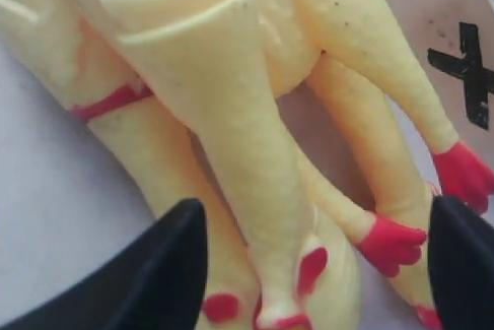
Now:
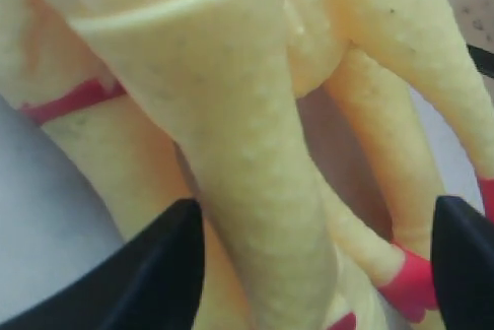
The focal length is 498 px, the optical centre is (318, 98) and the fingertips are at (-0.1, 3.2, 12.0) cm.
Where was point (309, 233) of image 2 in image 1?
[284, 183]
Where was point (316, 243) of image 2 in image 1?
[291, 192]
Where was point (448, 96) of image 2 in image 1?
[398, 88]
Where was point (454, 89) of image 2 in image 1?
[402, 82]
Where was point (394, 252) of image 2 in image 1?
[366, 215]
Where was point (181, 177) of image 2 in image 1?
[194, 158]
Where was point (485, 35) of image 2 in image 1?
[447, 41]
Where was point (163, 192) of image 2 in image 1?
[181, 172]
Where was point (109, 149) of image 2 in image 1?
[139, 139]
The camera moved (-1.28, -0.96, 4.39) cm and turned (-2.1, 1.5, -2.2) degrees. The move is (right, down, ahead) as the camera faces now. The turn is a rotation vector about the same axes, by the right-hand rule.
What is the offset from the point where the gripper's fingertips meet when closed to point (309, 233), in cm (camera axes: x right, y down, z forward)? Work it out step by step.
Same point in image 1: (284, 183)
Lens distortion: small
Without the rotation = (284, 183) rotated by (2.1, -1.5, 2.2) degrees = (268, 163)
Shift in y = 163 - 233 = -70 px
Pixels from centre = 163 - 98 = 65 px
Depth = (focal length · move down - pixels from centre · move ahead) / shift = (498 · (-0.96) - 65 · 4.39) / (-70) = (-478.08 - 285.35) / (-70) = -763.43 / (-70) = 10.9 cm
Right of the camera = (x - centre x) · depth / focal length = (309 - 318) · 10.9 / 498 = -0.2 cm
Down from the camera = (y - centre y) · depth / focal length = (233 - 98) · 10.9 / 498 = 3.0 cm
Offset = (right, down, depth) - fingertips = (-0.2, 3.0, 10.9) - (-0.1, 3.2, 12.0) = (-0.1, -0.2, -1.1) cm
Is that point where the fingertips would close? yes
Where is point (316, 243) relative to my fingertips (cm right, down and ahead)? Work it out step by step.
Same point in image 1: (291, 192)
Lens distortion: small
Without the rotation = (291, 192) rotated by (2.1, -1.5, 2.2) degrees = (275, 172)
Shift in y = 172 - 243 = -71 px
Pixels from centre = 172 - 98 = 74 px
Depth = (focal length · move down - pixels from centre · move ahead) / shift = (498 · (-0.96) - 74 · 4.39) / (-71) = (-478.08 - 324.86) / (-71) = -802.94 / (-71) = 11.3 cm
Right of the camera = (x - centre x) · depth / focal length = (316 - 318) · 11.3 / 498 = 0.0 cm
Down from the camera = (y - centre y) · depth / focal length = (243 - 98) · 11.3 / 498 = 3.3 cm
Offset = (right, down, depth) - fingertips = (0.0, 3.3, 11.3) - (-0.1, 3.2, 12.0) = (0.1, 0.1, -0.7) cm
Is that point where the fingertips would close? yes
